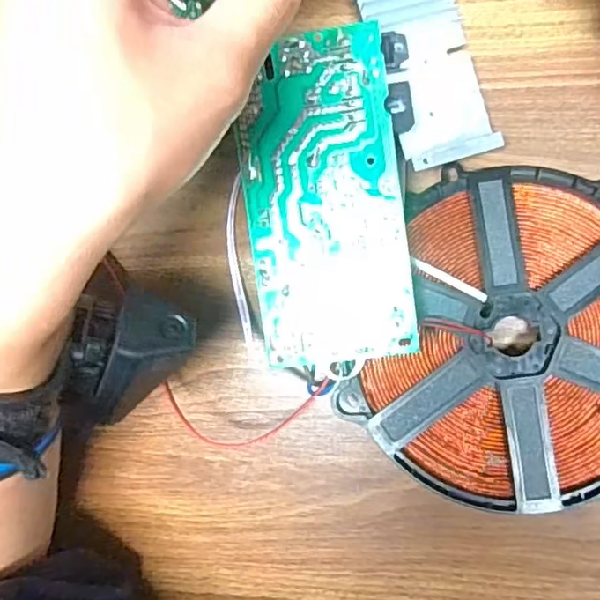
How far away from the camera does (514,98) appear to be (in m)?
0.291

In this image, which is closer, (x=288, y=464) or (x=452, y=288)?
(x=452, y=288)

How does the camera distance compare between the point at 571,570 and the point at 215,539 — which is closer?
the point at 571,570

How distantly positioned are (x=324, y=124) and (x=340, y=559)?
227 millimetres

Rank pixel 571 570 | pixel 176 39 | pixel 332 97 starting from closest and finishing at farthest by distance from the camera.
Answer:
1. pixel 176 39
2. pixel 332 97
3. pixel 571 570

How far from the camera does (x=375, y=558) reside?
319mm

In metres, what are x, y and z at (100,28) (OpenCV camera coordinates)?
(-0.050, -0.068, 0.157)

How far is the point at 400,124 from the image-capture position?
269 mm

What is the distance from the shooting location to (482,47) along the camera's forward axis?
0.292m

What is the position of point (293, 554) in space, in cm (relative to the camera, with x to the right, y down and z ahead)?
(-0.3, 14.1, 33.1)

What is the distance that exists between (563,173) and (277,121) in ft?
0.453

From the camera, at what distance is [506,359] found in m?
0.277

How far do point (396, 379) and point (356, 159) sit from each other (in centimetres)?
10.6

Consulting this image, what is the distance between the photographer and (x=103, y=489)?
0.354 meters

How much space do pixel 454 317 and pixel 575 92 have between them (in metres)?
0.124

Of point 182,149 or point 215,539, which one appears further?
point 215,539

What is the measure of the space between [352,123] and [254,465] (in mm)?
188

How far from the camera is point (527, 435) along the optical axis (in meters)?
0.271

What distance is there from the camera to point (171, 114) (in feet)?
0.556

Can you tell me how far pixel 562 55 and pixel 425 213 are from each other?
9.9 cm

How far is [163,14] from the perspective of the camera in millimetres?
174

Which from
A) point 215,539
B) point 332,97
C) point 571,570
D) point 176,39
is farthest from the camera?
point 215,539

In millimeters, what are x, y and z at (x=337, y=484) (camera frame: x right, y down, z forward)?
(20, 100, 323)
